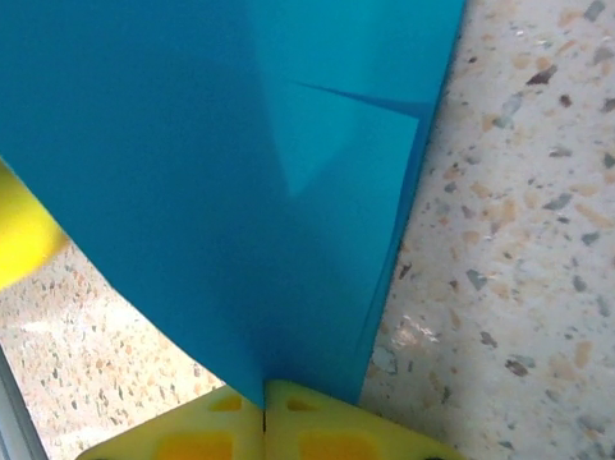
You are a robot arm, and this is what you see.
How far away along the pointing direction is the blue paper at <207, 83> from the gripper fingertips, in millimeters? 12 mm or so.
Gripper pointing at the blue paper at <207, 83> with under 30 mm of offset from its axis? no
